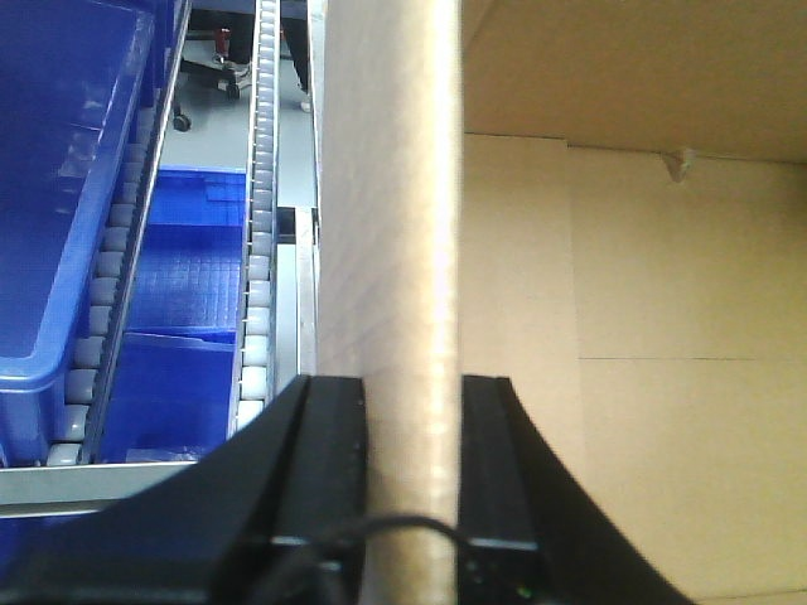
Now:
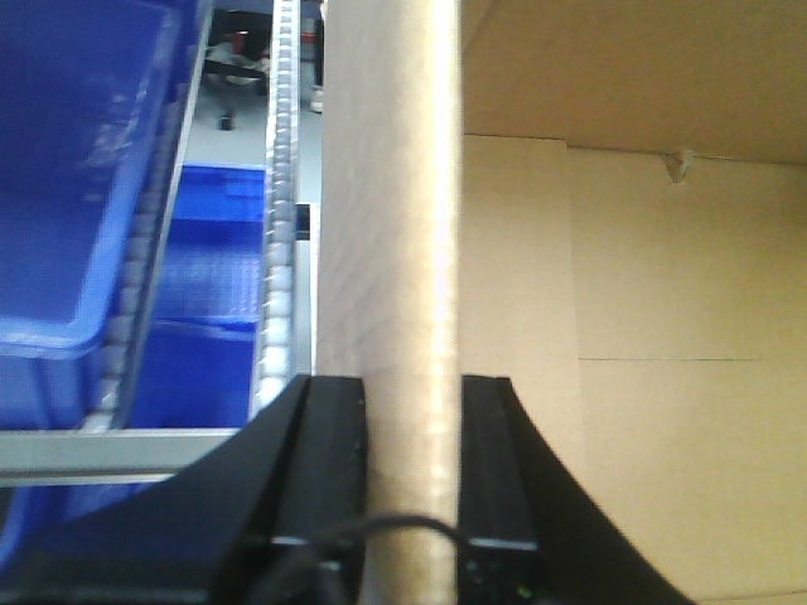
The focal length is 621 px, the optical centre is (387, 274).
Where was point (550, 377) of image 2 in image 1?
[549, 377]
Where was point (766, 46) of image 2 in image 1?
[767, 41]
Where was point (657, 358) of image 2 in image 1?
[656, 357]
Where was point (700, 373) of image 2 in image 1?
[699, 372]
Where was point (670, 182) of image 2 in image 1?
[670, 181]
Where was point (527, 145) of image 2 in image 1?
[525, 143]
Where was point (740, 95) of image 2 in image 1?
[740, 91]
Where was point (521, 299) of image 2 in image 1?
[519, 298]
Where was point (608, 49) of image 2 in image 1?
[608, 45]
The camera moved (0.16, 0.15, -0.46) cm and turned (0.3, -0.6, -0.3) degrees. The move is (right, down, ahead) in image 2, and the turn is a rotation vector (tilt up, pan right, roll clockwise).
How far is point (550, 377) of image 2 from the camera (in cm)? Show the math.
Match in image 1: (549, 377)
Lens distortion: small
Without the rotation = (549, 377) rotated by (-0.3, 0.6, 0.3) degrees = (556, 382)
Shift in x = 556 - 550 = 6 px, too small to triangulate
Depth by eye ≈ 32.9 cm
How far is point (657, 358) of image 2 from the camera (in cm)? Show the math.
Match in image 1: (656, 357)
Lens distortion: small
Without the rotation = (656, 357) rotated by (-0.3, 0.6, 0.3) degrees = (664, 362)
Shift in x = 664 - 657 = 7 px, too small to triangulate
Depth by eye ≈ 35.0 cm
